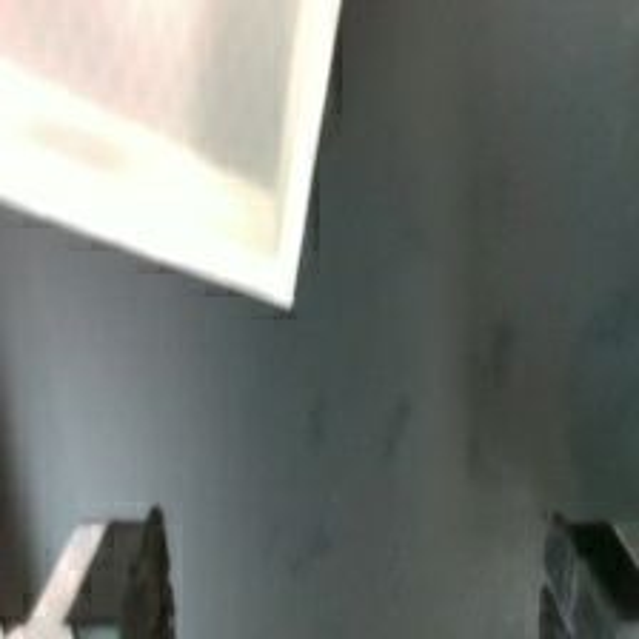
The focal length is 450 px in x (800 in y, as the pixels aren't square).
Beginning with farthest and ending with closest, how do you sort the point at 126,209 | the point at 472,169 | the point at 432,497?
the point at 432,497, the point at 472,169, the point at 126,209

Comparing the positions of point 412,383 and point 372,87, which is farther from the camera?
point 412,383

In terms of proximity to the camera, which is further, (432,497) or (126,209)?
(432,497)

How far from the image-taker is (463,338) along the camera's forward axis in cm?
16.2

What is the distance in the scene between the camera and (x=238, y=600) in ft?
0.569

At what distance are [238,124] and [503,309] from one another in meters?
0.099

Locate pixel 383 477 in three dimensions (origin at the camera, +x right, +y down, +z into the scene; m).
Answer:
(0.023, 0.035, 0.170)

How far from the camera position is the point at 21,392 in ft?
0.477

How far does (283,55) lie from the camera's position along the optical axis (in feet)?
0.433

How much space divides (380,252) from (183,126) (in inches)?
2.59

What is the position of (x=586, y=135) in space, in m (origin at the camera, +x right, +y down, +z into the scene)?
(0.088, -0.034, 0.151)

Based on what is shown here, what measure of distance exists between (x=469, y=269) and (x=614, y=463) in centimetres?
8.4

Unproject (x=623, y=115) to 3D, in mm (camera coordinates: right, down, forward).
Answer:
(100, -38, 151)

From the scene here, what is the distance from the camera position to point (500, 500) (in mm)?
180

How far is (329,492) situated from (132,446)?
70mm

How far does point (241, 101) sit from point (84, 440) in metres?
0.084

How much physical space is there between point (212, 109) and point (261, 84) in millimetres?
15

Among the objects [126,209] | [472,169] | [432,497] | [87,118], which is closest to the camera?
[126,209]

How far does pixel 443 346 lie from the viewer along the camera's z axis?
162 mm

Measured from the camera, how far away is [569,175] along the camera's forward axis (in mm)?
154

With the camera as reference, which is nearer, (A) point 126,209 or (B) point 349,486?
(A) point 126,209

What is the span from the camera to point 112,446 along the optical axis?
15.4 cm

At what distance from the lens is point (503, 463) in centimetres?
17.6
